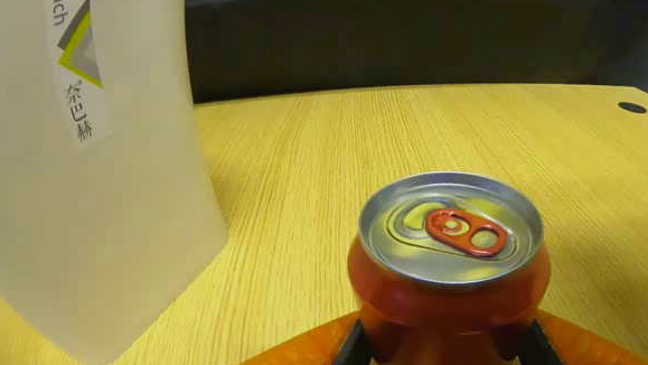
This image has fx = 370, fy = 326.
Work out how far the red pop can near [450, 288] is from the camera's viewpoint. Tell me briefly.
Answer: 76 millimetres, roughly.
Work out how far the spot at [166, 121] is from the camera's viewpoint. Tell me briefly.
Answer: 172 millimetres, roughly.
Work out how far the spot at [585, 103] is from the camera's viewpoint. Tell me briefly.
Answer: 414 millimetres, roughly.
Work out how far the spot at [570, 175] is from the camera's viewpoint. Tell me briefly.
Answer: 262 millimetres, roughly.
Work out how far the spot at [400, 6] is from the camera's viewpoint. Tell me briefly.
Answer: 409 millimetres, roughly.
